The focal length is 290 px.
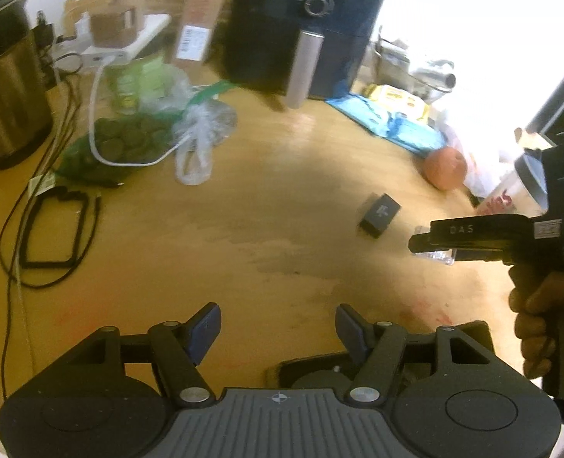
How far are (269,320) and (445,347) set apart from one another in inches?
8.63

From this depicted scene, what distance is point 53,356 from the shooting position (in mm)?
197

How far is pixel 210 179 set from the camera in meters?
0.351

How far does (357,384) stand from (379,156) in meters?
0.449

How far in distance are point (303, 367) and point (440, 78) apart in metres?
0.524

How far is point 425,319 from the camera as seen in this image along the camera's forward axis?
31.1 centimetres

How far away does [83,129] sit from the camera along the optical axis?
354 millimetres

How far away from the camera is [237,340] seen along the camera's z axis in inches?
10.12

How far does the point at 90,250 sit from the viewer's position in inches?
10.48

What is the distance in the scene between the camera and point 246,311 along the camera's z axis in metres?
0.275

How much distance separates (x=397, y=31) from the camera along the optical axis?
57.1 cm

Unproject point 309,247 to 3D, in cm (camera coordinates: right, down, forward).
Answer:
(3.2, 2.1, 33.0)

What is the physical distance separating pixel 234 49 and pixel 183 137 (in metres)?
0.206

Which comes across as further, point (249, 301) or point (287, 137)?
point (287, 137)

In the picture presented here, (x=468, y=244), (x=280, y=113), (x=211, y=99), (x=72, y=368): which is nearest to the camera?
(x=72, y=368)

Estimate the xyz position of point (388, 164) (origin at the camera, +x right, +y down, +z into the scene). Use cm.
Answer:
(17.8, -10.9, 45.0)

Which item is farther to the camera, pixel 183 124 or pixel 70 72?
pixel 70 72

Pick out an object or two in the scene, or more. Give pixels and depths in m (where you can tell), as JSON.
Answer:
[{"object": "black box", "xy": [379, 214], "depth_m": 0.362}, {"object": "clear case", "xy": [442, 255]}, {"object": "kettle", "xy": [2, 94]}]
